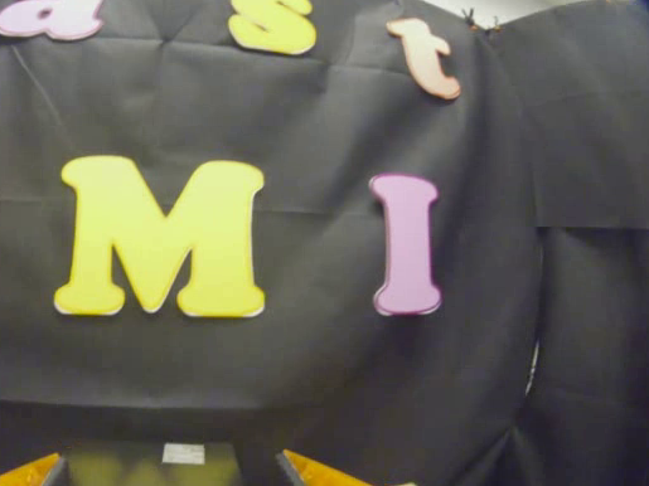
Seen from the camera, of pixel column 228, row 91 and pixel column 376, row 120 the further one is pixel column 376, row 120.
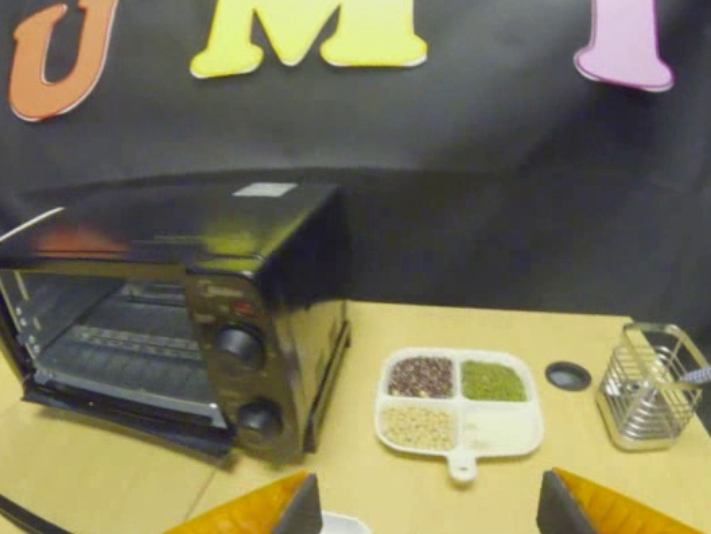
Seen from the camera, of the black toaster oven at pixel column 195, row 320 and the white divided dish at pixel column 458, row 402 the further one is the white divided dish.
